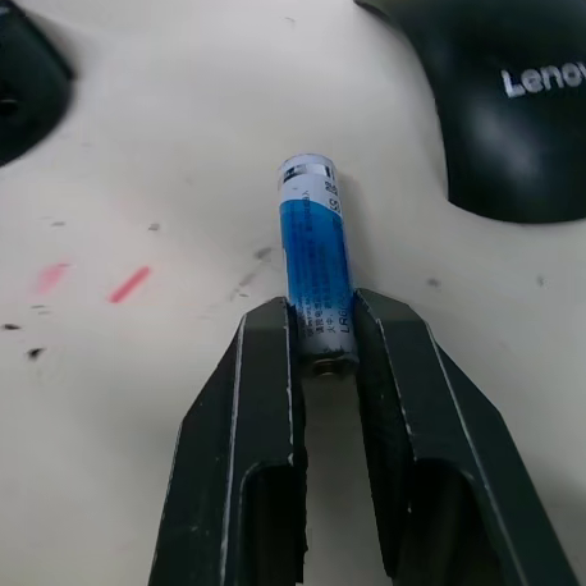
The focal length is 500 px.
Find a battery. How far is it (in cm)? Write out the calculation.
Position in the image: (316, 250)
Opposite edges: (285, 263), (347, 256)
Size in pixels = √((347 - 285)² + (263 - 256)²) = 62 px
Physical size ≈ 1.3 cm
Depth = focal length · physical size / size in pixels = 500 · 1.3 / 62 = 10.5 cm
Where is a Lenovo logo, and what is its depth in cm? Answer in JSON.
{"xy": [555, 77], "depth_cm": 11.5}
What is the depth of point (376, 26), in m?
0.159
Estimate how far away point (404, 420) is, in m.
0.062
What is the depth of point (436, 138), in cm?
13.6
